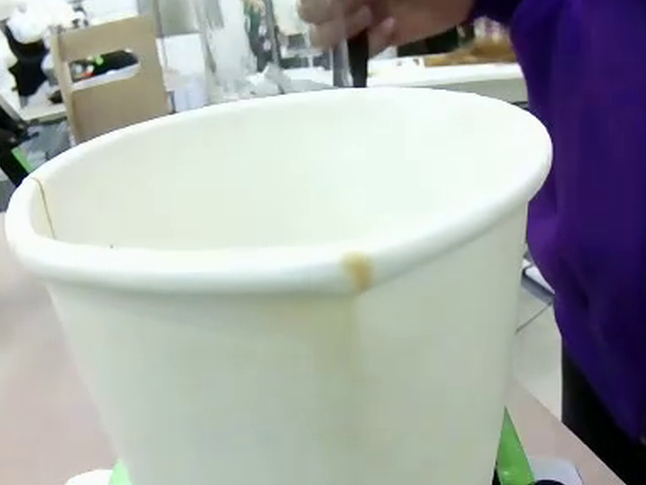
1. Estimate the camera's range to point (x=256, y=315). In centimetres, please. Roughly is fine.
6 centimetres
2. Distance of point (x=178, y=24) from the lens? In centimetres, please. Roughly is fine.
576 centimetres
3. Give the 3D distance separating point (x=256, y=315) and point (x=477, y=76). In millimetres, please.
1632 millimetres
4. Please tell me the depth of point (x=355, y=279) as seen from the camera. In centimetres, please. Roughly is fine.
6 centimetres
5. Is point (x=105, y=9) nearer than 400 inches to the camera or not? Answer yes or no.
yes
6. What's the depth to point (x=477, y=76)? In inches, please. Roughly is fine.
62 inches
